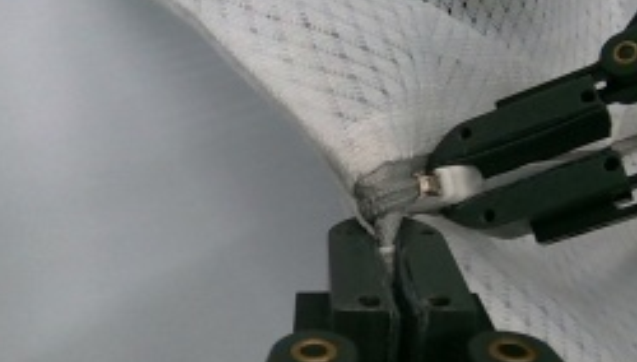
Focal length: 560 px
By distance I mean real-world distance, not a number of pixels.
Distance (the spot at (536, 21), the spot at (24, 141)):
19 cm
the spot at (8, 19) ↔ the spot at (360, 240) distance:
16 cm
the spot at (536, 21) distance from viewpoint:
22 cm
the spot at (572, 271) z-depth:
18 cm
